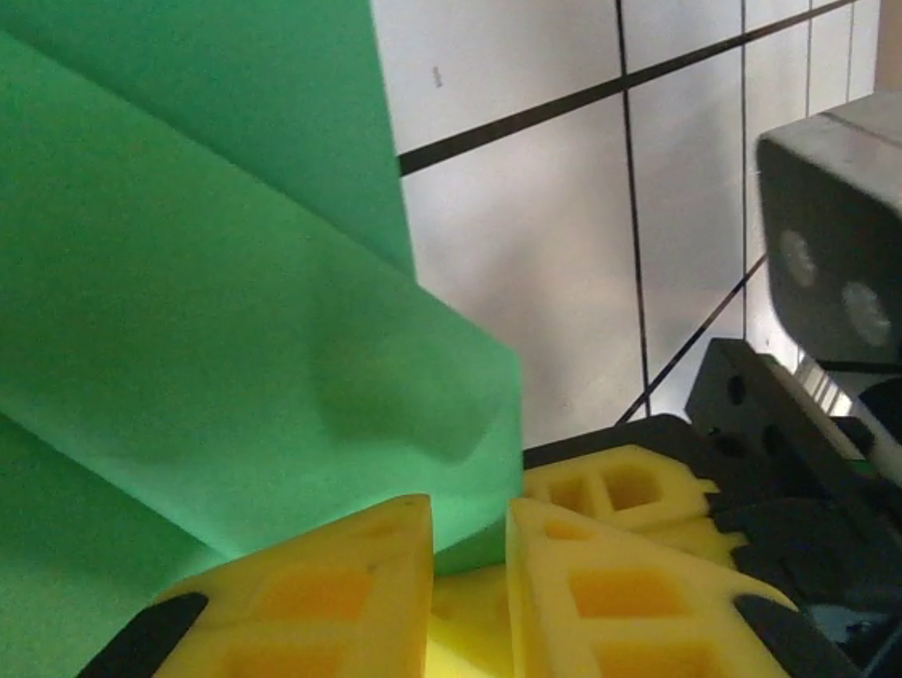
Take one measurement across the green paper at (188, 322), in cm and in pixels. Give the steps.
Real span ≈ 4.1 cm
Opposite edges: (94, 471), (272, 190)
Span in pixels = sqrt((272 - 94)^2 + (471 - 190)^2) = 333 px
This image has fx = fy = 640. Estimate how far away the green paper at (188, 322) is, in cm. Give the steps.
Distance = focal length * real span / span in pixels = 640 * 4.1 / 333 = 7.9 cm
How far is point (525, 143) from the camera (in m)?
0.14
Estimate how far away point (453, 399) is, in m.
0.10
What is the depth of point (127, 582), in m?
0.09
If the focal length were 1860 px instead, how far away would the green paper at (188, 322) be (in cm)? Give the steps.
Distance = focal length * real span / span in pixels = 1860 * 4.1 / 333 = 22.9 cm
